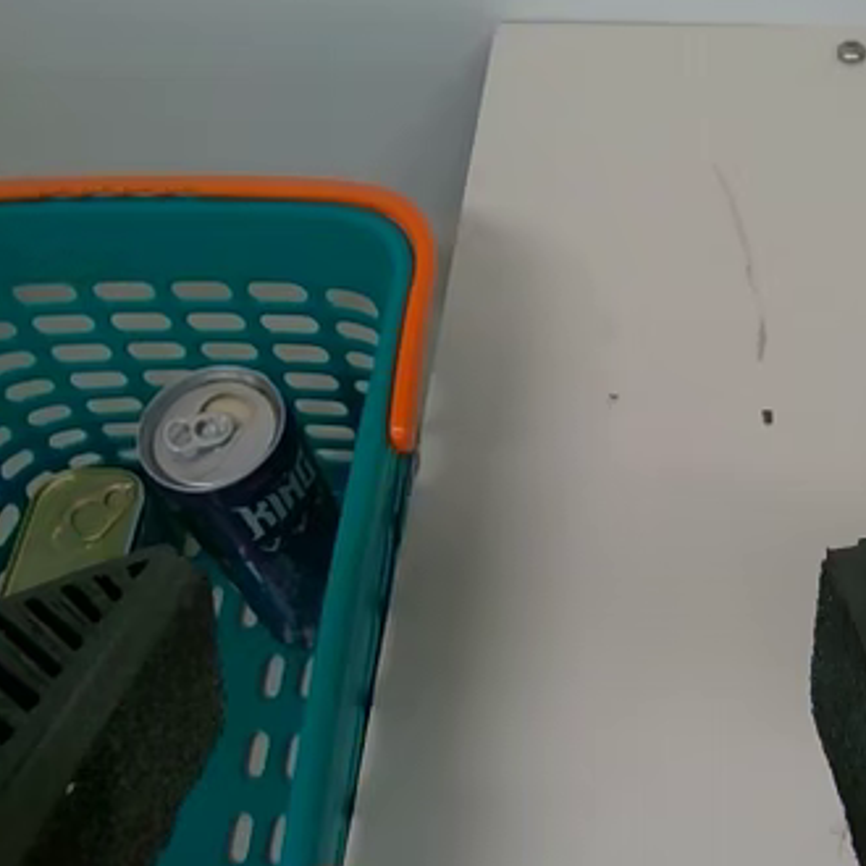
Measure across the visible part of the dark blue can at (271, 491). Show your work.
Actual span: about 5.4 cm
Edges: (200, 543), (315, 461)
Apparent span = sqrt((315 - 200)^2 + (543 - 461)^2) = 141 px
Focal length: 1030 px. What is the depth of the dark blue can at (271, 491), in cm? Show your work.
Distance from the camera = focal length * actual span / apparent span = 1030 * 5.4 / 141 = 39.4 cm
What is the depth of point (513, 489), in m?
0.37
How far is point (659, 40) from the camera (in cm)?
48.7
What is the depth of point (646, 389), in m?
0.39
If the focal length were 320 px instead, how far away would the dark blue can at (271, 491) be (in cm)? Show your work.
Distance from the camera = focal length * actual span / apparent span = 320 * 5.4 / 141 = 12.3 cm
